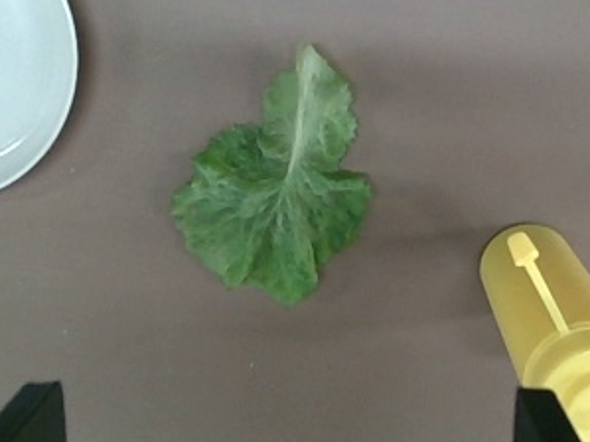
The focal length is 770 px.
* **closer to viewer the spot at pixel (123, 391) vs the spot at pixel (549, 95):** spot at pixel (549, 95)
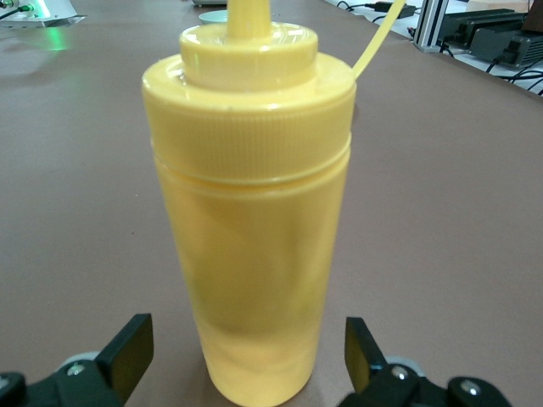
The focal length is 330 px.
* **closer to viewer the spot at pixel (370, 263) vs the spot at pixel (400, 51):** spot at pixel (370, 263)
